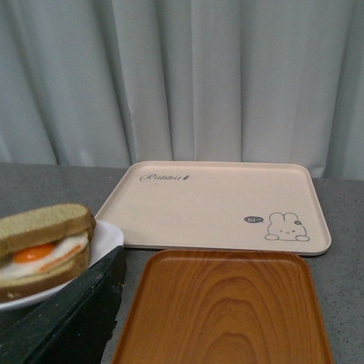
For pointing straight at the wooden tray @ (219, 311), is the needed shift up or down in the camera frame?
down
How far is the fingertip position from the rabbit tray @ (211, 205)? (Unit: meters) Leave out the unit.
0.443
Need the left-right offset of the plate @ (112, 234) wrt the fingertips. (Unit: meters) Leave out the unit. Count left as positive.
+0.160
